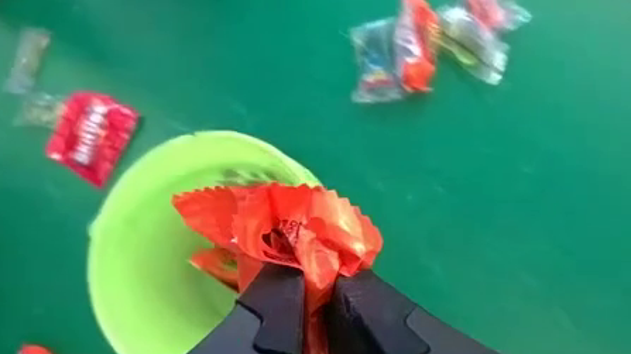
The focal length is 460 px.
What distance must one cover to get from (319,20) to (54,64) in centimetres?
28.0

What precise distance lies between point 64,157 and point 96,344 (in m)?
0.180

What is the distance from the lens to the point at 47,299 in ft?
1.296

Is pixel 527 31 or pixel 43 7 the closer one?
pixel 527 31

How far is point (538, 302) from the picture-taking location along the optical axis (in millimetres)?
317

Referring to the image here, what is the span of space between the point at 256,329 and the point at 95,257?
240 millimetres

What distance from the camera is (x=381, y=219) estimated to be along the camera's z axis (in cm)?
35.3

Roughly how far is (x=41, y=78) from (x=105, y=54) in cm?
7.7

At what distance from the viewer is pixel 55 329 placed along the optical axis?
386mm

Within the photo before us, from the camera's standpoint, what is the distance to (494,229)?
13.18 inches

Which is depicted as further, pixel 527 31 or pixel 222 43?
pixel 222 43

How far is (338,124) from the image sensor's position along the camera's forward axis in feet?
1.245

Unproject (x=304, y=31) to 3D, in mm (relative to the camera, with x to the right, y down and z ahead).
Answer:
(-11, -127, 408)

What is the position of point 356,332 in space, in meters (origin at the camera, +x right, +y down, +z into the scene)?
(0.006, 0.025, 0.074)

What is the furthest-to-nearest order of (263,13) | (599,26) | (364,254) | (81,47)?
1. (81,47)
2. (263,13)
3. (599,26)
4. (364,254)

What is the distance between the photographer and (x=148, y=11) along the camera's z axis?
17.80 inches

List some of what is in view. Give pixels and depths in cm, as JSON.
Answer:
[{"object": "orange-red candy wrapper", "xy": [275, 232], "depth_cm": 10.1}]

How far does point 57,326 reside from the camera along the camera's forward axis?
0.386m
